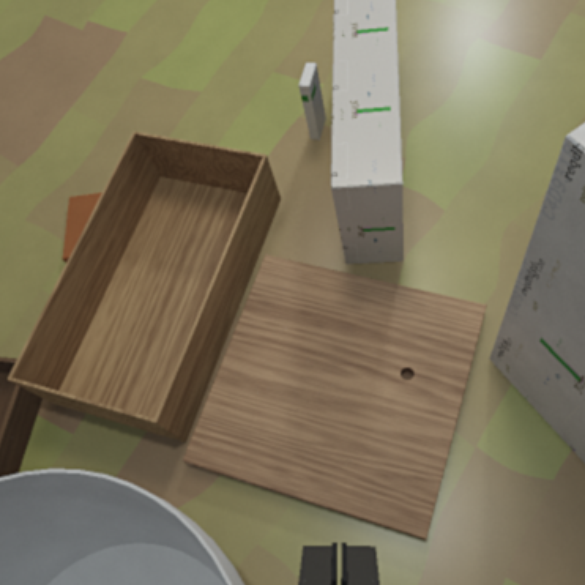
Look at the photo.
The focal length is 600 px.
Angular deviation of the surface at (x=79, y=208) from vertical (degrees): 90
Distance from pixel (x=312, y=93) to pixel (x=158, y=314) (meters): 0.196
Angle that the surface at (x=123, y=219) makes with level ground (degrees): 90
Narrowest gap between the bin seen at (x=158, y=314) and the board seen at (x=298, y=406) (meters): 0.007
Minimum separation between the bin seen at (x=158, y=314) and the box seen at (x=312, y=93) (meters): 0.059
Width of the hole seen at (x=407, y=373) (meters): 0.009
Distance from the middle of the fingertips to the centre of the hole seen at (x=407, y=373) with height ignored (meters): 0.129
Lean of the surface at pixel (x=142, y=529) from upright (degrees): 21
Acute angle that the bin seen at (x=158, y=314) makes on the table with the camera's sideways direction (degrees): 71
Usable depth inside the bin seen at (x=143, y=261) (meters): 0.049
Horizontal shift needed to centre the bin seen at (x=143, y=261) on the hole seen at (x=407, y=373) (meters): 0.183
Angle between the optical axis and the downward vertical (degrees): 29
